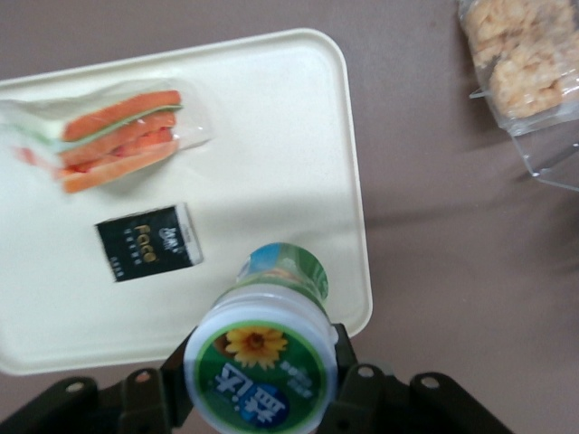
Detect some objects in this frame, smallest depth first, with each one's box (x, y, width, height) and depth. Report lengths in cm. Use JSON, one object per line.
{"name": "wrapped sandwich", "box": [0, 80, 199, 113], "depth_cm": 22.0}
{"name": "small black box", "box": [96, 203, 107, 78], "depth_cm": 28.4}
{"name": "white tray", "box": [0, 29, 372, 345], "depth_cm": 29.6}

